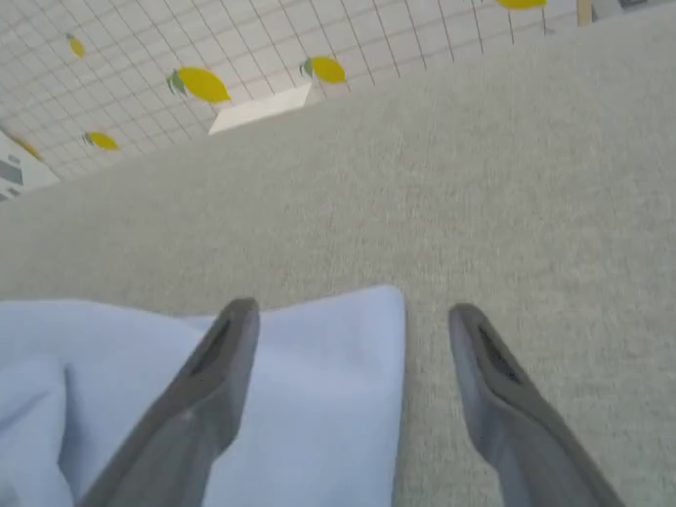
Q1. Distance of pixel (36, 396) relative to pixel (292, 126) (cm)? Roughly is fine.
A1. 25cm

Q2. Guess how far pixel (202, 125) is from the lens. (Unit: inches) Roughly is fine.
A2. 42in

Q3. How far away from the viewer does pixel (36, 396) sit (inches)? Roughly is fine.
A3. 8in

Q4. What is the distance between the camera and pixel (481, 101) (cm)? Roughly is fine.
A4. 29cm

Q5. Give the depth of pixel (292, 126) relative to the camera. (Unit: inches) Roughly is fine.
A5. 14in

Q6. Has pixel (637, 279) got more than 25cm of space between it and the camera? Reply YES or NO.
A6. NO

